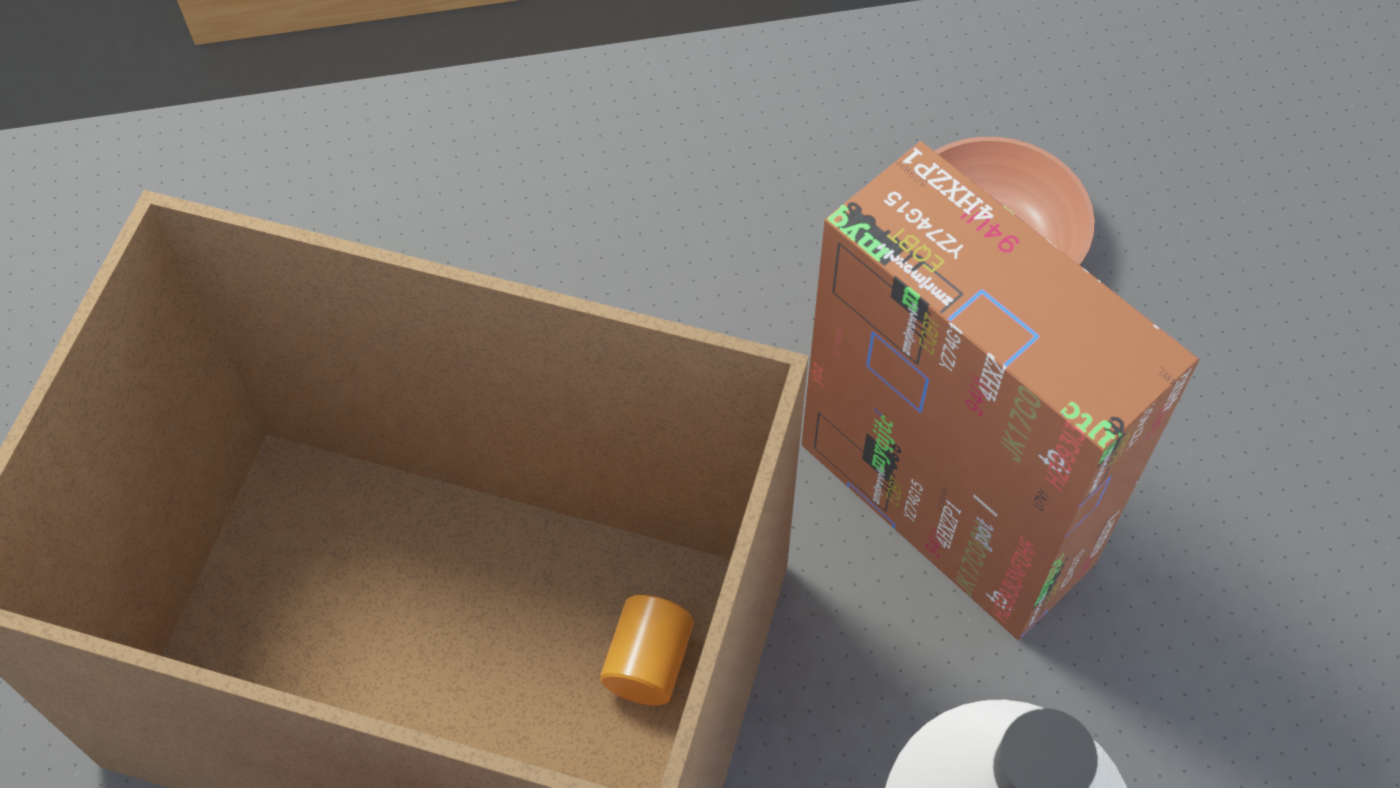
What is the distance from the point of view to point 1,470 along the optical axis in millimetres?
666

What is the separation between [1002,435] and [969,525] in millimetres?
97

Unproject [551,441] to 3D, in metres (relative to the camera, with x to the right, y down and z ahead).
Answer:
(-0.073, 0.023, 0.819)

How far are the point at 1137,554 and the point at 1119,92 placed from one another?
1.019 feet

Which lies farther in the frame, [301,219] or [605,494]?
[301,219]

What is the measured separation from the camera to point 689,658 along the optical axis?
854 mm

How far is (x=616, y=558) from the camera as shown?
2.891ft

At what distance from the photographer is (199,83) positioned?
82.14 inches

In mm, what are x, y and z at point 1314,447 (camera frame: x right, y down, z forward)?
(335, 29, 914)

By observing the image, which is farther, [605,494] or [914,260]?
[605,494]

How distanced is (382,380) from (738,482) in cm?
18.1

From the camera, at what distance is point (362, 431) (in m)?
0.876

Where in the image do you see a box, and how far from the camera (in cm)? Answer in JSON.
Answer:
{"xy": [981, 386], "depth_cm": 71.6}

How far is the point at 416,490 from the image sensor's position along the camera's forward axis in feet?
2.956

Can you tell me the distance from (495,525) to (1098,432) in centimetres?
34.9

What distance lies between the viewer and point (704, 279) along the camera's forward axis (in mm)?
969

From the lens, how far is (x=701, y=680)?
62.2 centimetres

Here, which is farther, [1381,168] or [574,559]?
[1381,168]
